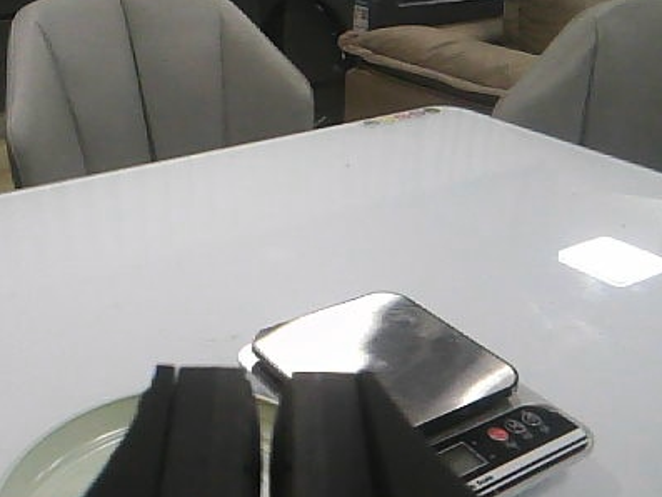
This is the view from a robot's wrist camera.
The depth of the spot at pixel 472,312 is 68.9 centimeters.
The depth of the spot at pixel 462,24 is 228.6 centimeters.
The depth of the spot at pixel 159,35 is 127.1 centimeters.
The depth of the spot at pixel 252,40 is 128.5 centimeters.
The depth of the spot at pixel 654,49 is 123.4 centimeters.
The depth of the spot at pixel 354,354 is 55.7 centimeters.
